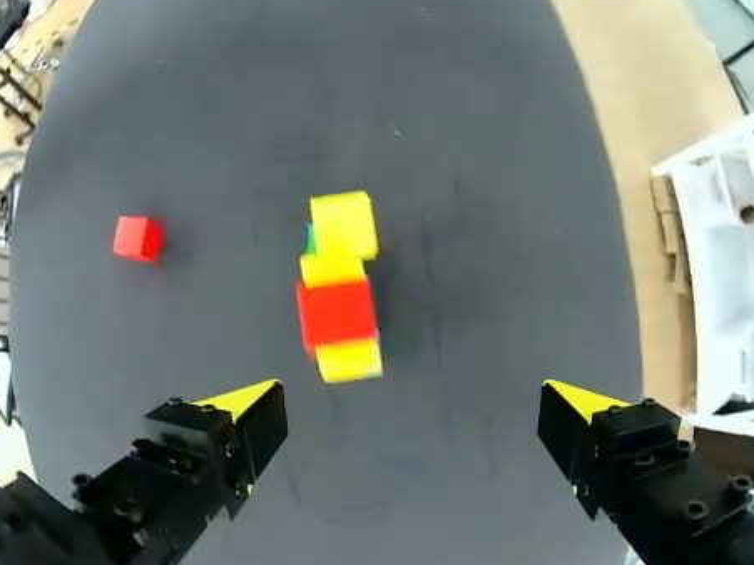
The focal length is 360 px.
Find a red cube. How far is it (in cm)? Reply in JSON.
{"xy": [141, 236], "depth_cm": 20.0}
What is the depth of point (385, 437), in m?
0.24
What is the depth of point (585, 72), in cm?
127.0
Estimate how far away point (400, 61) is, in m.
0.30
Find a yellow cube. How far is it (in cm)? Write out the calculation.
Location: (341, 216)
Opposite edges: (312, 232), (374, 223)
Span in pixels = √((374 - 312)² + (232 - 223)²) = 63 px
True span ≈ 3.2 cm
Distance from the camera = focal length × true span / span in pixels = 360 × 3.2 / 63 = 18.3 cm
